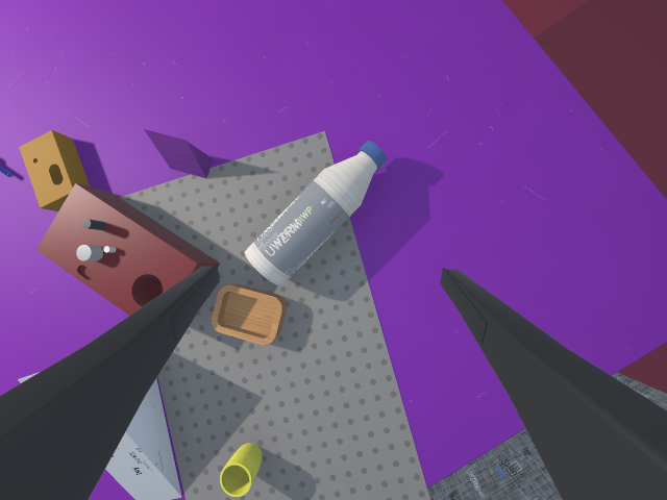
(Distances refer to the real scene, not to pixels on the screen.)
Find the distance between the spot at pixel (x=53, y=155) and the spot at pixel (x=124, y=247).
16.5cm
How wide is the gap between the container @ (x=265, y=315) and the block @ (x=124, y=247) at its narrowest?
2.4cm
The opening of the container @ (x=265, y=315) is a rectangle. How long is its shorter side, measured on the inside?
4.0cm
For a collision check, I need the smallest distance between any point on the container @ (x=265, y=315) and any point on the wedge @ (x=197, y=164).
13.4cm
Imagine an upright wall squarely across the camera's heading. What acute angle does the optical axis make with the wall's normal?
83°
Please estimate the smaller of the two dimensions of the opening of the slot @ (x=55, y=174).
1.4cm
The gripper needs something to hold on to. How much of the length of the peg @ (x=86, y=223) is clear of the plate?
1.9cm
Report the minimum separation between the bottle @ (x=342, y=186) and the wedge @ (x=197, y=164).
11.1cm
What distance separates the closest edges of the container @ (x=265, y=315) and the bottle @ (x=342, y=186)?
1.6cm
